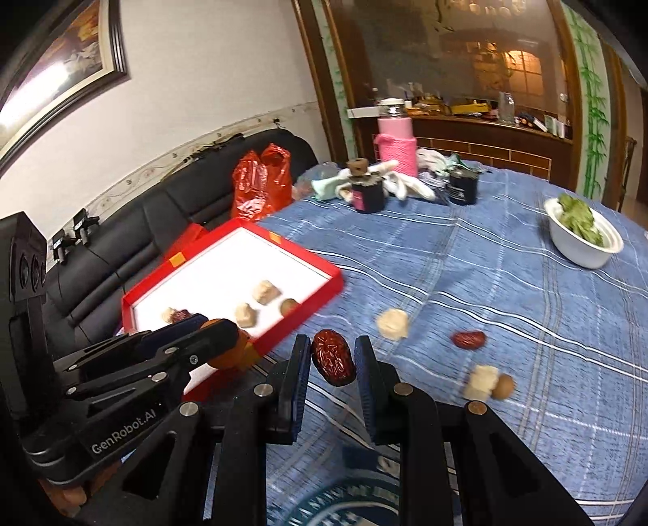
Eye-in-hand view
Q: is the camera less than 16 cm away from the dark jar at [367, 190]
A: no
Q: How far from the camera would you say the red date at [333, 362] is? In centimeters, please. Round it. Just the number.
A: 11
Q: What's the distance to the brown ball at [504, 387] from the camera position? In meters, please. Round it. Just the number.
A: 0.14
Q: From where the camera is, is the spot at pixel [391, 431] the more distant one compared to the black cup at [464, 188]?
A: no
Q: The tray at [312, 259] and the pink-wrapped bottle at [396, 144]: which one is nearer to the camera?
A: tray
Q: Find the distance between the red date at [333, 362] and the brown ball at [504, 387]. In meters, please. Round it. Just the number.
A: 0.14
